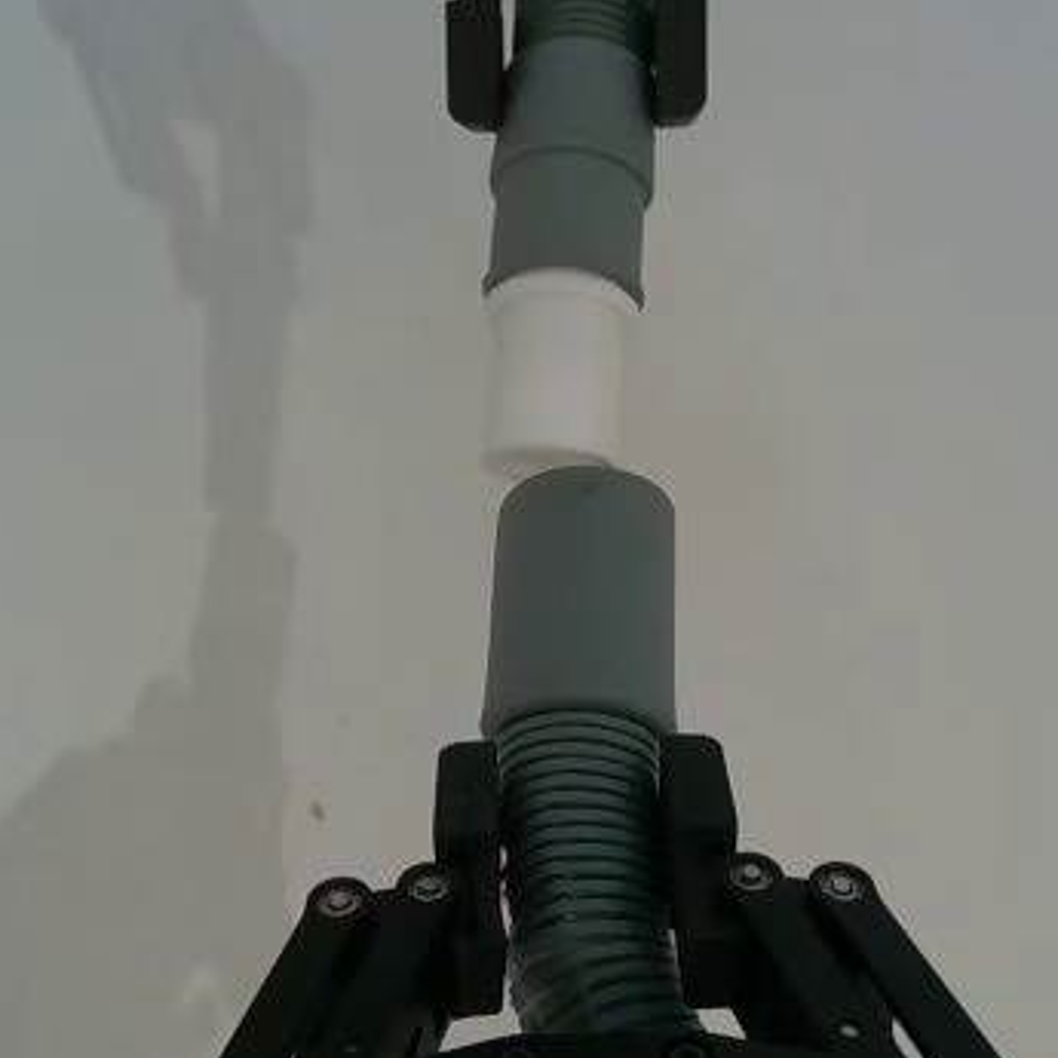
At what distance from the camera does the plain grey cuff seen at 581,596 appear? 16.4 cm
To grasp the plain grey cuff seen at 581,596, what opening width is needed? 2.5 cm
